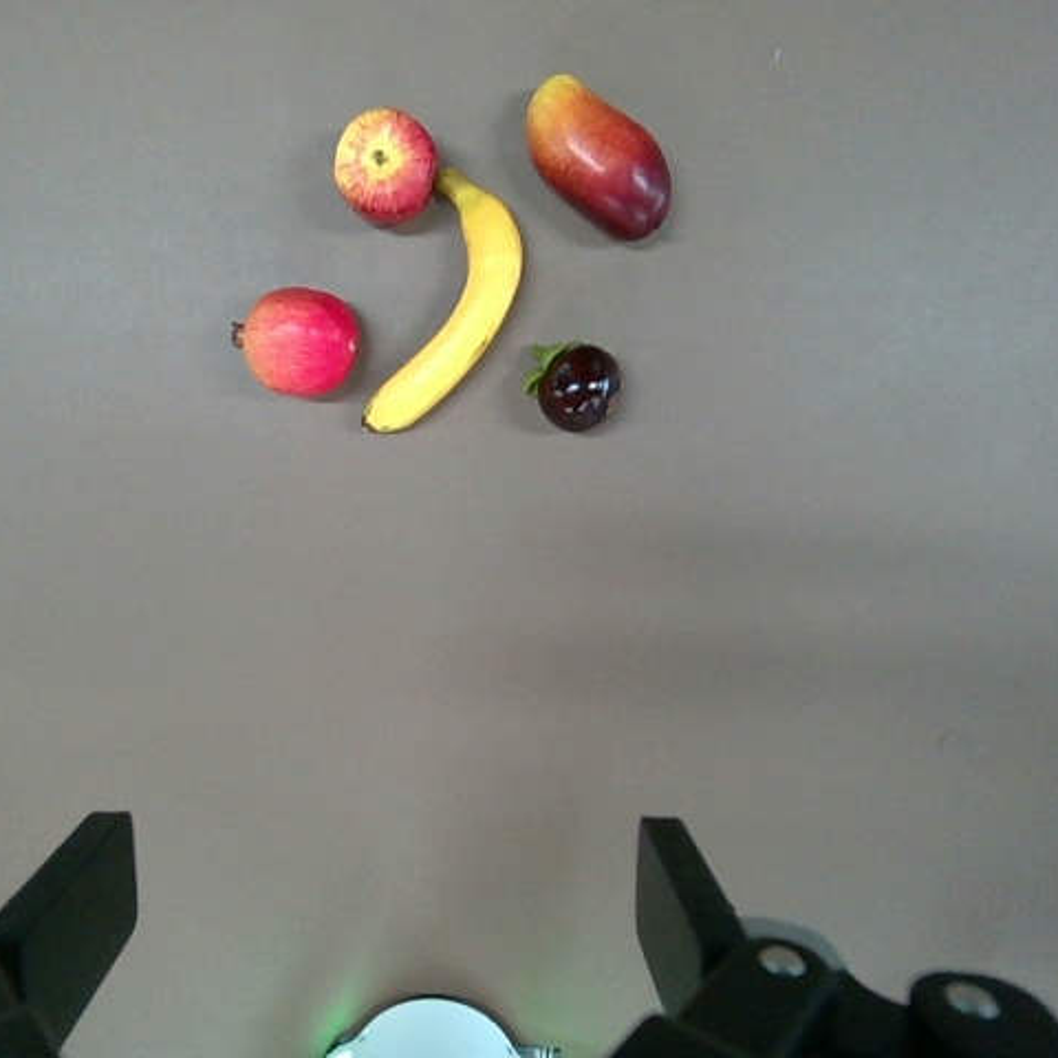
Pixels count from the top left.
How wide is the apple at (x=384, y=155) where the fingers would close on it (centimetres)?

7.1

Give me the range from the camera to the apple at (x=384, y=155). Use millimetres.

552

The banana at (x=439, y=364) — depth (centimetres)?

59.7

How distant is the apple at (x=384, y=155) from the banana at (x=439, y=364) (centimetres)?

14.0

